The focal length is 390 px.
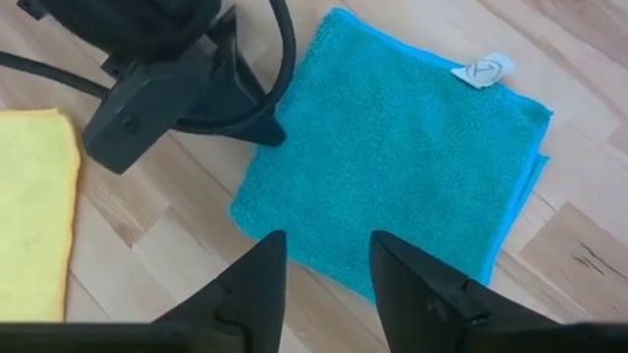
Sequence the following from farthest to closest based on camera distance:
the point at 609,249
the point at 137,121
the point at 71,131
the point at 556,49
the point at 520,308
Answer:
the point at 71,131, the point at 556,49, the point at 609,249, the point at 137,121, the point at 520,308

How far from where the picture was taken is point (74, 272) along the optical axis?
0.881 ft

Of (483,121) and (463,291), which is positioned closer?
(463,291)

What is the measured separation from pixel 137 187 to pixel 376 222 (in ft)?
0.562

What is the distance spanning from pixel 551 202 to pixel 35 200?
0.356 metres

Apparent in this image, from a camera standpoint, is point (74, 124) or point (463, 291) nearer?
point (463, 291)

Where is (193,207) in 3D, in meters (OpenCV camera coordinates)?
(-0.085, 0.022, 0.267)

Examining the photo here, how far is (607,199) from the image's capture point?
23.8 cm

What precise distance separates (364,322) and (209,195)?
132 millimetres

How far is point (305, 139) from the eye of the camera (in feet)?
0.843

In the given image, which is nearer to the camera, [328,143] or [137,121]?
[137,121]

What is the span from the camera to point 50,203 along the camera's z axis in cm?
27.6

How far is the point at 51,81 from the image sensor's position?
0.973 ft

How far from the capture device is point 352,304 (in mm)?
244

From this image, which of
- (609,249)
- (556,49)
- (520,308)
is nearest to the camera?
(520,308)

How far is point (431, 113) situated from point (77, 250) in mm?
265

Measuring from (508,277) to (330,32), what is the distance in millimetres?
192

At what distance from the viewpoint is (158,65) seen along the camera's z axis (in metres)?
0.142

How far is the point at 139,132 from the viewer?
14.9 centimetres

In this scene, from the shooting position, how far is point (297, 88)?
0.858 feet

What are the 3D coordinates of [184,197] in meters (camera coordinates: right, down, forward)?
(-0.092, 0.015, 0.268)

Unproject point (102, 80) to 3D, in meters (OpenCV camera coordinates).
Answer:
(-0.165, -0.075, 0.291)

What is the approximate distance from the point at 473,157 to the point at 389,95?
0.215 ft
